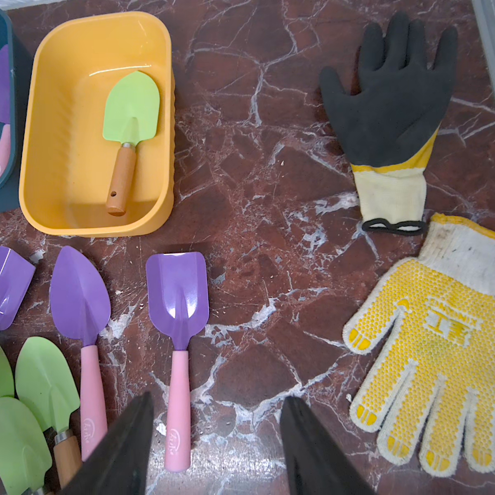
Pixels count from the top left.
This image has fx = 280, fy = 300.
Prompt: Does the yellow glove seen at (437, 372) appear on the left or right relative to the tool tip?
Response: From what I can see, right.

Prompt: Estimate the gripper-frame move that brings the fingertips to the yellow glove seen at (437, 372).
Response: Shift 21.9cm right, 13.8cm down and 13.5cm forward.

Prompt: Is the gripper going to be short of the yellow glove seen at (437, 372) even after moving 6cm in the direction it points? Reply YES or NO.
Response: YES

